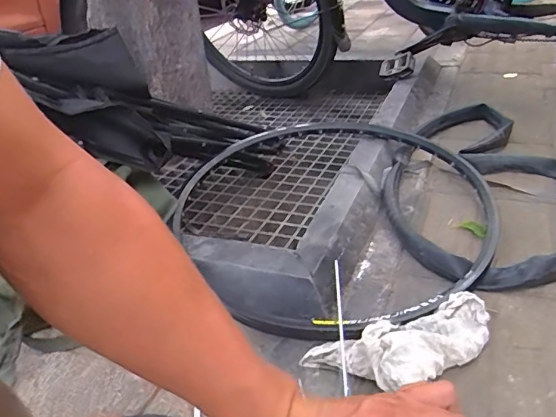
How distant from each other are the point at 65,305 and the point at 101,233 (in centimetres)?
5.1

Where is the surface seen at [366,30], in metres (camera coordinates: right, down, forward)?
(0.416, -0.844, 2.085)

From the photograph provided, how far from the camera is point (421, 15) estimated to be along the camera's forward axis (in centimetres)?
130.3

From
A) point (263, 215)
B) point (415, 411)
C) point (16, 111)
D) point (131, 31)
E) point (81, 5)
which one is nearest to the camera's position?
point (16, 111)

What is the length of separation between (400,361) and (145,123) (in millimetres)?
542

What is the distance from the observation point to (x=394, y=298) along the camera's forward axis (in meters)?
0.661

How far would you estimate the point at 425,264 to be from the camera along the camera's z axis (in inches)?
27.48

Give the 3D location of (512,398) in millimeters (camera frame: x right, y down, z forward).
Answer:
(265, 214, 509)

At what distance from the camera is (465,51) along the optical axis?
1.608m

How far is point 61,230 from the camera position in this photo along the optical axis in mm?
292

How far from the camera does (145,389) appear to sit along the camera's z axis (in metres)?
0.623

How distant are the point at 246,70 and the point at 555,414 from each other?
1.438 m

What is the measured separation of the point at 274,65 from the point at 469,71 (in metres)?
0.664

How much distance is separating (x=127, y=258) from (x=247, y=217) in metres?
0.676

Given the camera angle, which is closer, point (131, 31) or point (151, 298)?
point (151, 298)

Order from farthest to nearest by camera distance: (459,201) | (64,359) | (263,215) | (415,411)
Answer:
(263,215) → (459,201) → (64,359) → (415,411)

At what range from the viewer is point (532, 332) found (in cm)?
57.3

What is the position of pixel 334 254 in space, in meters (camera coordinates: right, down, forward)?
(0.089, 0.071, 0.722)

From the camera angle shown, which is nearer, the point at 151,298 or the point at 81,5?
the point at 151,298

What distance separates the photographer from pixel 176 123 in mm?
933

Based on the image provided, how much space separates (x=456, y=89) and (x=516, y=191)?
590 mm

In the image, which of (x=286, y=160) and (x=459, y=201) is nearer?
(x=459, y=201)

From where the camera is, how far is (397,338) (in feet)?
1.731
